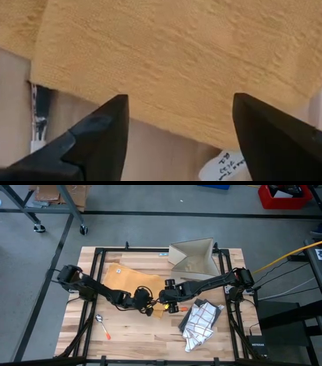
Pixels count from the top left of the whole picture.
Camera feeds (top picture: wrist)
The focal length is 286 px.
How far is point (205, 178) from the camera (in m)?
0.241
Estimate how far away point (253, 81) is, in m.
0.211
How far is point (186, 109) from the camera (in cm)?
20.5
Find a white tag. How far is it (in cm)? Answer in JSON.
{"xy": [222, 168], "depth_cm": 24.3}
